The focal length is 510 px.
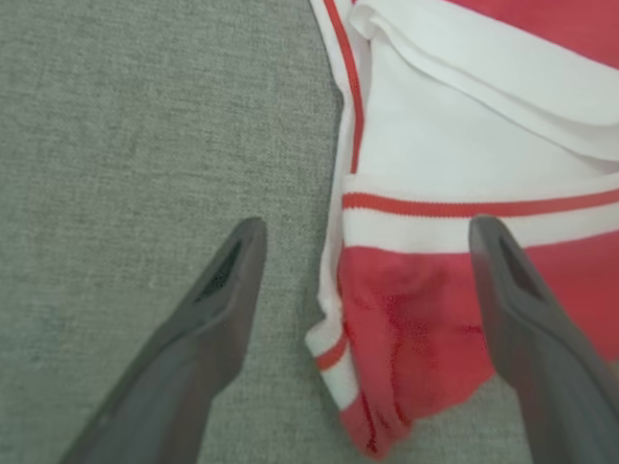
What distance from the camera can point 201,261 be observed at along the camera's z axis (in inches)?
4.95

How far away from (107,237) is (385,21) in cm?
10.3

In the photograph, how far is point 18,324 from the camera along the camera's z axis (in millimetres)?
112

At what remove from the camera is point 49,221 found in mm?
123

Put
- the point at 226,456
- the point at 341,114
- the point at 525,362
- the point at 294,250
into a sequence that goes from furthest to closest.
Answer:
the point at 341,114 → the point at 294,250 → the point at 226,456 → the point at 525,362

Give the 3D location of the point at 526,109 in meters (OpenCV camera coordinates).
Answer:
(0.069, -0.039, 0.154)

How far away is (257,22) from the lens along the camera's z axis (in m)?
0.165

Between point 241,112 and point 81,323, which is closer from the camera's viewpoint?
point 81,323

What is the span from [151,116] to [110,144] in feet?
0.044

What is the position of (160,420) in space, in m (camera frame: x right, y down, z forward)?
(-0.019, 0.025, 0.069)

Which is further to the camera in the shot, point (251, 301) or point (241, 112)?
point (241, 112)

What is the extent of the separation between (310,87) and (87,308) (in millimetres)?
88

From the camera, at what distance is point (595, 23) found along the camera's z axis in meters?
0.208

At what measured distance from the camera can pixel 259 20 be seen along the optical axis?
6.52 inches

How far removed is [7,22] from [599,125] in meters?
0.179

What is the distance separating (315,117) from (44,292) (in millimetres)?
84

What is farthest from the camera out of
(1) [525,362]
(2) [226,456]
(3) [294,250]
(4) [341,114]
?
(4) [341,114]

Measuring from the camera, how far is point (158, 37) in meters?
0.153

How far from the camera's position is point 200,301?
0.280 feet

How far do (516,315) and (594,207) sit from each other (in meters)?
0.080

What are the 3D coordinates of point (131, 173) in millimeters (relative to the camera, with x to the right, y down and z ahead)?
(-45, -15, 132)

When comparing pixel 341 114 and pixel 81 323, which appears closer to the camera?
pixel 81 323

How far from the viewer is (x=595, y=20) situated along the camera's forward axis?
0.687ft
